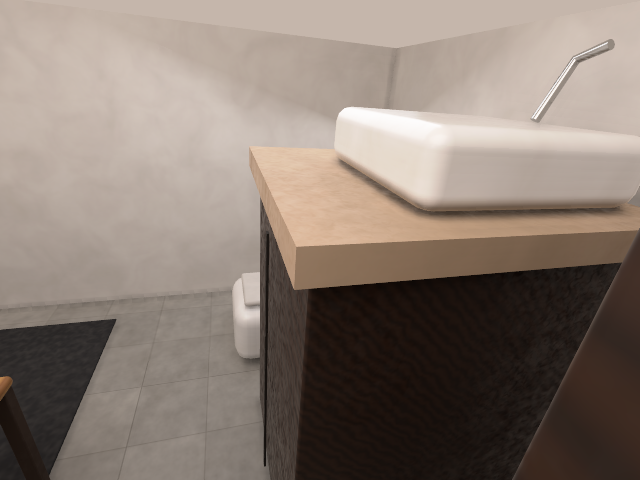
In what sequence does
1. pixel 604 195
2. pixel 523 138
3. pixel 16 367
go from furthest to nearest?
1. pixel 16 367
2. pixel 604 195
3. pixel 523 138

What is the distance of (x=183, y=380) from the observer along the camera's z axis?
2.427 meters

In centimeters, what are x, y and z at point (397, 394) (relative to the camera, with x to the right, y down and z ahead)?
(23.9, 47.7, 102.6)

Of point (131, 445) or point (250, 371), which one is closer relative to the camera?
point (131, 445)

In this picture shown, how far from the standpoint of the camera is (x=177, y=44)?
2.527 metres

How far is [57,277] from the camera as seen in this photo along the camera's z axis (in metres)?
3.002

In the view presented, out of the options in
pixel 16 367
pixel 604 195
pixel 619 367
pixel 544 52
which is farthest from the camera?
pixel 16 367

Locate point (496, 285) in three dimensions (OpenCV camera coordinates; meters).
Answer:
(0.499, 0.129, 0.939)

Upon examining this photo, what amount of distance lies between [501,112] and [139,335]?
3125mm

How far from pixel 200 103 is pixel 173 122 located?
0.894 feet

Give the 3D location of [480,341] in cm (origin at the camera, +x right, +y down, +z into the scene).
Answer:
(49.6, 31.4, 102.6)

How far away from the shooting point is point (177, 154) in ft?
9.329

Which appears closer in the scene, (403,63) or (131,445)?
(131,445)

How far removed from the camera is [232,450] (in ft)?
6.531

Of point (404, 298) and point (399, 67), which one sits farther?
point (399, 67)

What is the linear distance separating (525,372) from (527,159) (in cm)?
75.9

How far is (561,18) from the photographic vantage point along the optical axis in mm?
1533

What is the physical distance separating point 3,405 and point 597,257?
2.275 m

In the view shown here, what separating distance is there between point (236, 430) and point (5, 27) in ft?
10.128

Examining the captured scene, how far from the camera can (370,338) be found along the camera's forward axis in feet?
2.932

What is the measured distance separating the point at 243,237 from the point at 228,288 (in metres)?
0.607

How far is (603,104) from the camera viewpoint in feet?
4.527

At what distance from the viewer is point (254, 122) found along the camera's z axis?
2.901 metres
